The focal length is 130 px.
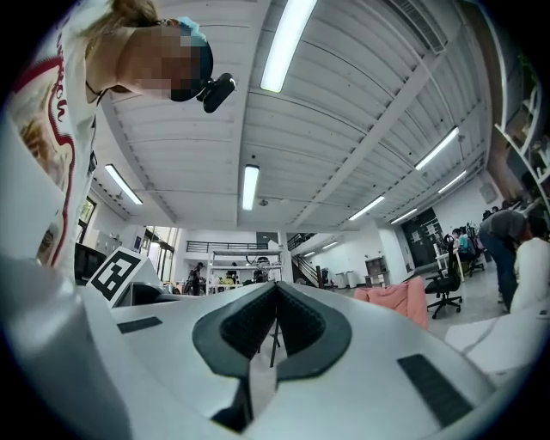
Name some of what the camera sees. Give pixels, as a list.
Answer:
- armchair (396, 301)

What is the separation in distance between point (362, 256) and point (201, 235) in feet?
23.269

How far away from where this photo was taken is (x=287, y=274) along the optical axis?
3561mm

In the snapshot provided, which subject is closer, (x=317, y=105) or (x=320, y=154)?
(x=317, y=105)

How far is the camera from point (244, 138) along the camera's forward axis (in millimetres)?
1707

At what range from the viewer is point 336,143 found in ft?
6.077

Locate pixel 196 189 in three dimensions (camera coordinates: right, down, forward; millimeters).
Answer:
(-1785, -624, 2542)

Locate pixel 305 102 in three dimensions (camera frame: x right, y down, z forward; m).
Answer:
(0.351, -1.454, 1.297)

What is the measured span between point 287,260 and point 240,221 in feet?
6.217

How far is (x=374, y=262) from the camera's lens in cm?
420.2

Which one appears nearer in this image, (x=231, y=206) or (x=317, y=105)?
(x=317, y=105)

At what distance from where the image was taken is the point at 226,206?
10.284ft

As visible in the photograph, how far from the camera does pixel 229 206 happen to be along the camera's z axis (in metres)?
3.140

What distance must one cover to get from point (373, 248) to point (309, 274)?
3.135m

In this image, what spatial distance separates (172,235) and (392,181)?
9.000 metres

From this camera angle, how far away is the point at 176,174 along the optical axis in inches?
82.57

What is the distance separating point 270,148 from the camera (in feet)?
6.206

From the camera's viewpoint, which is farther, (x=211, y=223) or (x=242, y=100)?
(x=211, y=223)
